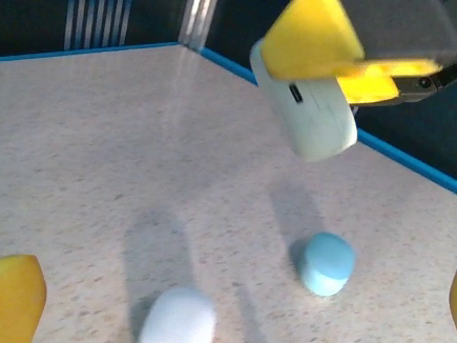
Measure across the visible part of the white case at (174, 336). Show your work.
Real size ~ 4.4 cm
Edges: (139, 336), (213, 336)
Apparent size = 213 - 139 = 74 px
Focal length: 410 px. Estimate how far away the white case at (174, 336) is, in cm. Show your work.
Distance = focal length * real size / apparent size = 410 * 4.4 / 74 = 24.4 cm
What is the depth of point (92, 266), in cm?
29.0
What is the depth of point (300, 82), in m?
0.159
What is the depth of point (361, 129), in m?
0.712
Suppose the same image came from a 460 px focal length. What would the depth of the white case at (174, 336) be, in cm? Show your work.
Distance = focal length * real size / apparent size = 460 * 4.4 / 74 = 27.4 cm
